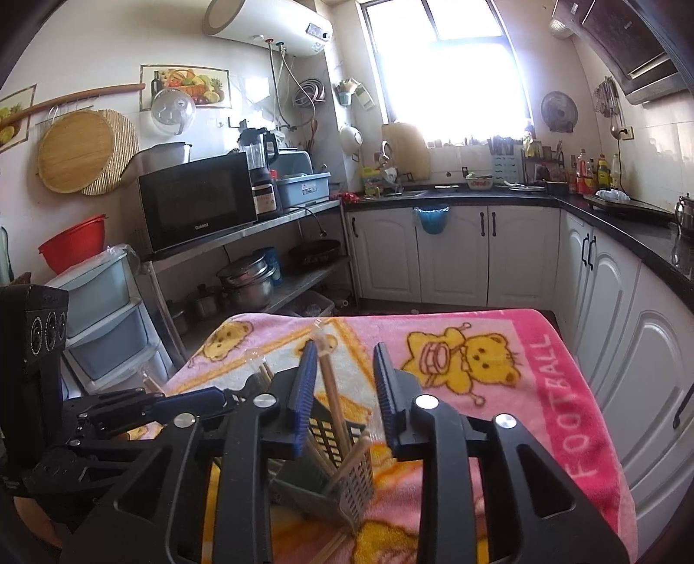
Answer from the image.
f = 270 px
How much farther into the scene does the pink bear-print blanket near (522, 394) lie than the black perforated utensil basket near (356, 482)?
a. 0.55 meters b. 0.13 meters c. 0.26 meters d. 0.06 meters
-> b
If I'm looking through this camera, how far away is point (264, 137)?
a. 3.04 meters b. 1.77 meters c. 0.61 meters d. 1.04 meters
-> d
Estimate the true distance between the microwave near (198, 202) and the black perforated utensil basket near (356, 482).
a. 0.86 meters b. 0.56 meters
-> a
Does the gap between the lens and the microwave near (198, 202) exceed 0.4 meters?
a. Yes b. No
-> a
am i right that point (471, 338) is further from camera than point (170, 268)
a. Yes b. No
-> b
Work out how far point (419, 199) is from the camera's viewpoint.
a. 1.34 meters b. 2.16 meters c. 0.51 meters d. 0.83 meters
-> a
From the camera's point of view, is point (236, 441) more than 0.03 meters away?
a. No b. Yes
-> b
